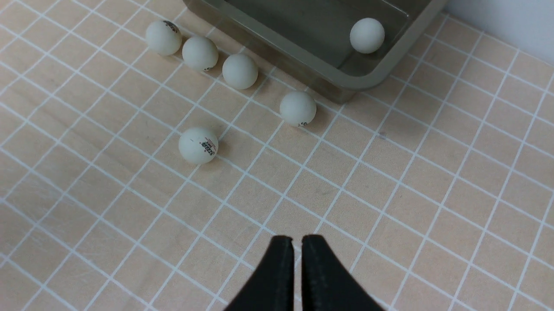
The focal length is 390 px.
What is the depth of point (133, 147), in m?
0.427
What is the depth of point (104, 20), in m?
0.492
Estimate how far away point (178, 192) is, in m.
0.408
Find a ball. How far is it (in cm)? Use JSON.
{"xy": [199, 145], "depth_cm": 38.9}
